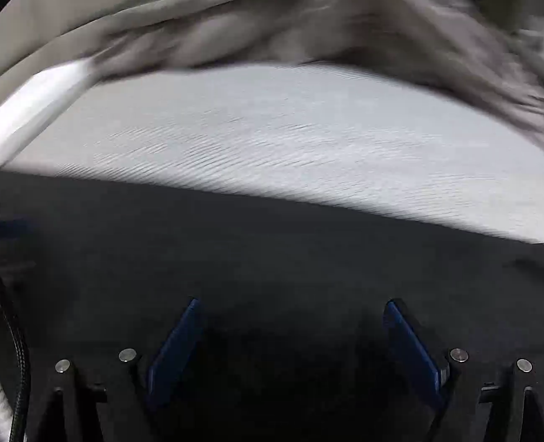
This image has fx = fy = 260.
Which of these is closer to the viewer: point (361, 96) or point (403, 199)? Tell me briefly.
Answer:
Point (403, 199), I think.
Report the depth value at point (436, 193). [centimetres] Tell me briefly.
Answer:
It's about 19.1cm away.
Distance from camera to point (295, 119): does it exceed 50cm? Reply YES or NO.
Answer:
NO
